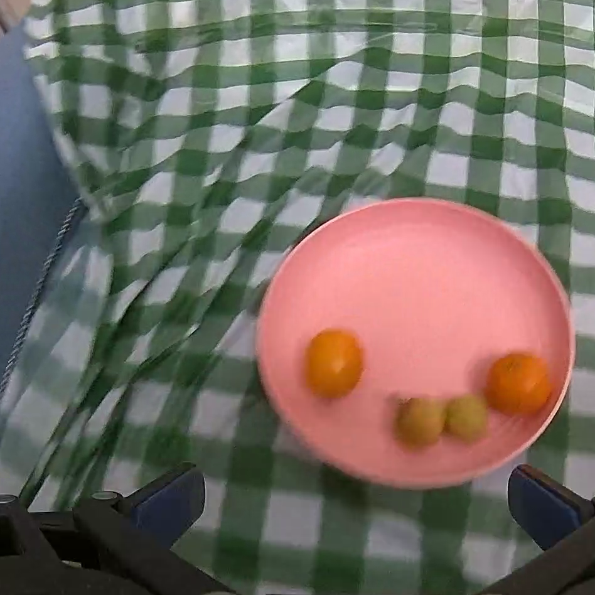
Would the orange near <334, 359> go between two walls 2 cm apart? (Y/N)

N

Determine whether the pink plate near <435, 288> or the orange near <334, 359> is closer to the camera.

the orange

